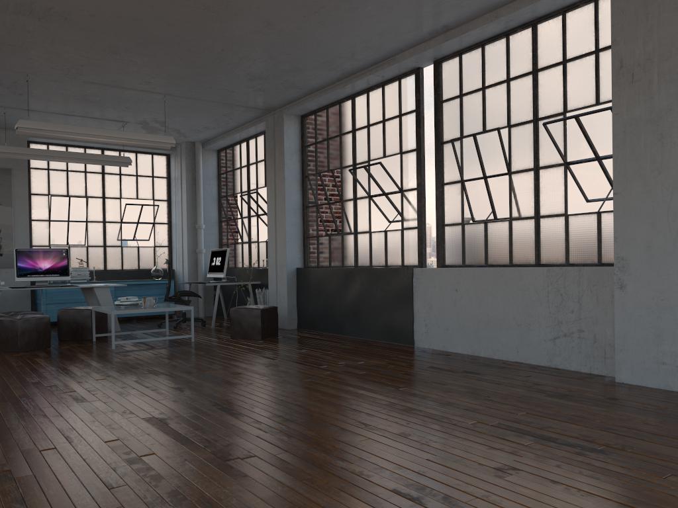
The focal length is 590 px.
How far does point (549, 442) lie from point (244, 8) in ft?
14.4

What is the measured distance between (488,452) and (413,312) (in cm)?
375

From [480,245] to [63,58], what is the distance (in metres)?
4.95

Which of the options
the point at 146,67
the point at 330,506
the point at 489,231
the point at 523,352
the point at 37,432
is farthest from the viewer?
the point at 146,67

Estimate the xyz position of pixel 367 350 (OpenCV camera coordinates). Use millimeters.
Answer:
(313, 876, 6374)

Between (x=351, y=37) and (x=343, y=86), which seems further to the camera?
(x=343, y=86)

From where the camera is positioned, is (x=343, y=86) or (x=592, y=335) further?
(x=343, y=86)

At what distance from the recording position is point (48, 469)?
2782mm

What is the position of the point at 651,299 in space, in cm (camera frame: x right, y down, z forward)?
(229, 21, 429)

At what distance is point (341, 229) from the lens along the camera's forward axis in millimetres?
8253

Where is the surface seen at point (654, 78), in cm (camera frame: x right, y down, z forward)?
(228, -139, 425)

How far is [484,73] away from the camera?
19.4 feet

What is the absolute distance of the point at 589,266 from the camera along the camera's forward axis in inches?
197

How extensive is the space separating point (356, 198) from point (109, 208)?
552cm

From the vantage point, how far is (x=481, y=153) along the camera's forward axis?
19.3 ft

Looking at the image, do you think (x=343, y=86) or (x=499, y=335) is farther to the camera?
(x=343, y=86)

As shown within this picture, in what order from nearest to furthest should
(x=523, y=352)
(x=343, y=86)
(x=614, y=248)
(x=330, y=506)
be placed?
(x=330, y=506), (x=614, y=248), (x=523, y=352), (x=343, y=86)

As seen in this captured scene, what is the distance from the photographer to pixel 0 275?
9.61m

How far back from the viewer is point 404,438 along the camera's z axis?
317 cm

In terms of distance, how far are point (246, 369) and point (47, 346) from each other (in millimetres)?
3140

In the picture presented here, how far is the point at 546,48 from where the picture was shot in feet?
17.5

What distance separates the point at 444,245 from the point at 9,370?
178 inches

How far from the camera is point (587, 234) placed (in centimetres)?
505
